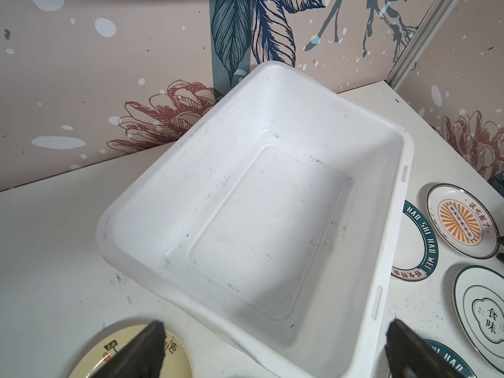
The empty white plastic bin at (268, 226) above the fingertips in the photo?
yes
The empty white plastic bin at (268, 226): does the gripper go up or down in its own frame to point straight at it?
down
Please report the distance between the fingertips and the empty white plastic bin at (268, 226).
33.7 centimeters
